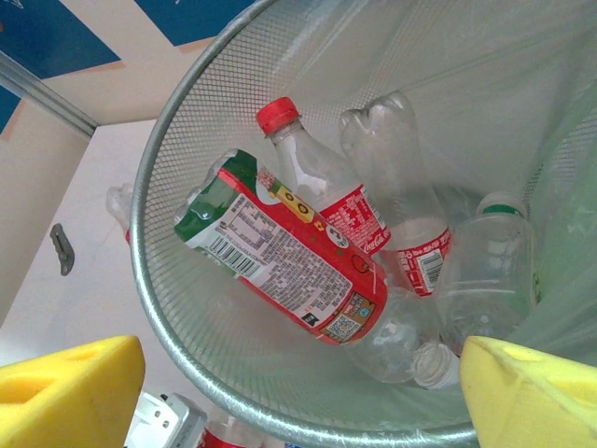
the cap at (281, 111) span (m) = 0.029
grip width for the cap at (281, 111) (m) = 0.018
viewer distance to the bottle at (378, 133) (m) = 0.285
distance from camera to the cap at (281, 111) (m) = 0.258
